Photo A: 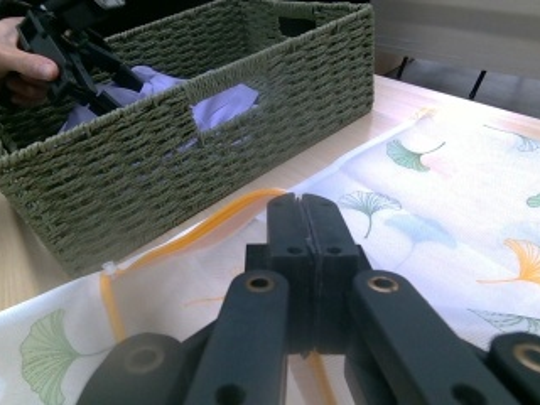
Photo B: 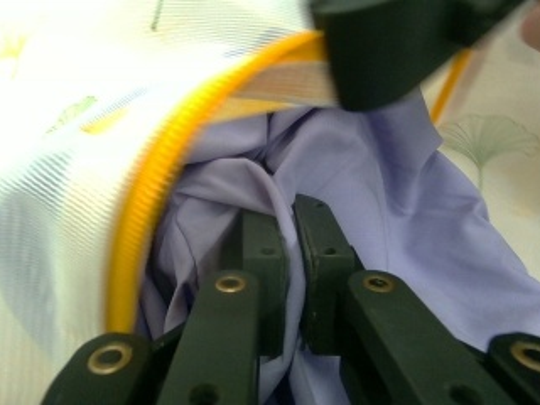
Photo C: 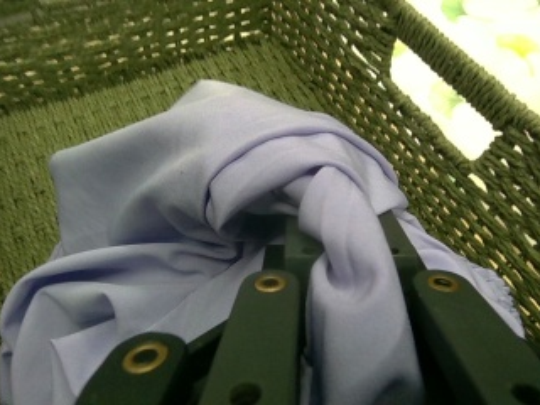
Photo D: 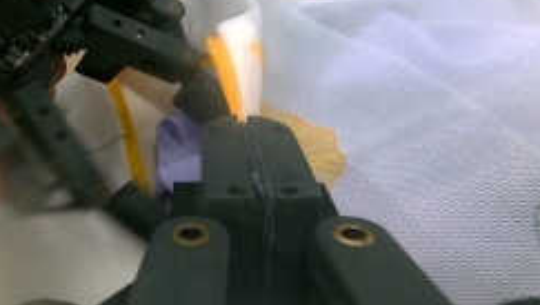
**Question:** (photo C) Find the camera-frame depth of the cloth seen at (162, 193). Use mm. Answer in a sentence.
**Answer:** The depth is 104 millimeters.

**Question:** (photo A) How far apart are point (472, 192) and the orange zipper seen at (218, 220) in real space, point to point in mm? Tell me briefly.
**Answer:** Somewhere around 220 millimeters.

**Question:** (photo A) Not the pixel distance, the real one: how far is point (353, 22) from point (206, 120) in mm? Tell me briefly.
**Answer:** approx 180 millimeters

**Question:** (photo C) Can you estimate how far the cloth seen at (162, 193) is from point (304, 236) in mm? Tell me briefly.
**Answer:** Approximately 42 millimeters.

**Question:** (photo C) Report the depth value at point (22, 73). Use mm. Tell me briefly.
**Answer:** 255 millimeters from the camera.

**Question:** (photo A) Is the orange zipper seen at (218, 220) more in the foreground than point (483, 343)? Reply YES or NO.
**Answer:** NO

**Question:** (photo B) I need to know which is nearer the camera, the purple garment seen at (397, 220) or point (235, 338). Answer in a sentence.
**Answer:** Point (235, 338) is the nearer one.

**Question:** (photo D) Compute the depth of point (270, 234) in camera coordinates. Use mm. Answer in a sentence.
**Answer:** It's roughly 83 millimeters from the lens.

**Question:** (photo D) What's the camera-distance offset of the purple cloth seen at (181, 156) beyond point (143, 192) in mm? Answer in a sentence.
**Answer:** The purple cloth seen at (181, 156) is farther by 42 millimeters.

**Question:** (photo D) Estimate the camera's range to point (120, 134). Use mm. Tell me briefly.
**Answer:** Approximately 232 millimeters.

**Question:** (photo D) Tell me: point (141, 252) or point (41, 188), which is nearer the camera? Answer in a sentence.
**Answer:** Point (41, 188) is nearer.

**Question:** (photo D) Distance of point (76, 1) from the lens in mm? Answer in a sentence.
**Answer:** The depth is 166 millimeters.

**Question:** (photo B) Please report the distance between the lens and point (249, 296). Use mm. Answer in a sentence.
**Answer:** I'd say 65 millimeters.

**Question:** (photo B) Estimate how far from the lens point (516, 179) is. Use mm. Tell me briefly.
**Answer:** Roughly 227 millimeters from the viewpoint.

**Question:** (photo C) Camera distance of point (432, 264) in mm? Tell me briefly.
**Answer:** Close to 92 millimeters.

